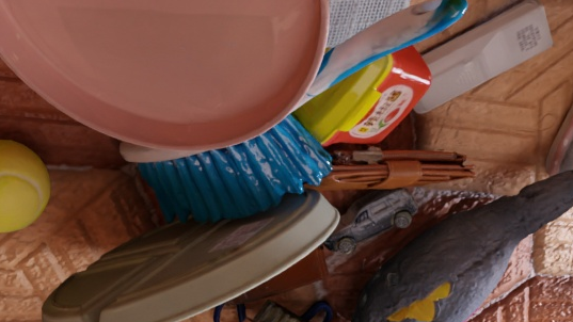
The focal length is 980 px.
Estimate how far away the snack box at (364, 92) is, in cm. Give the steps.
Endpoints: (314, 138), (429, 68)
Real size ≈ 9.8 cm
Size in the image = √((429 - 314)² + (138 - 68)²) = 135 px
Distance from the camera = focal length · real size / size in the image = 980 · 9.8 / 135 = 71.1 cm
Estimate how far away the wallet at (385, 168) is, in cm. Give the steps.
Endpoints: (327, 175), (474, 174)
Real size ≈ 11.8 cm
Size in the image = √((474 - 327)² + (175 - 174)²) = 147 px
Distance from the camera = focal length · real size / size in the image = 980 · 11.8 / 147 = 78.7 cm
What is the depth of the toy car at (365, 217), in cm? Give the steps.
Endpoints: (324, 243), (414, 202)
Real size ≈ 8.8 cm
Size in the image = √((414 - 324)² + (243 - 202)²) = 99 px
Distance from the camera = focal length · real size / size in the image = 980 · 8.8 / 99 = 87.1 cm
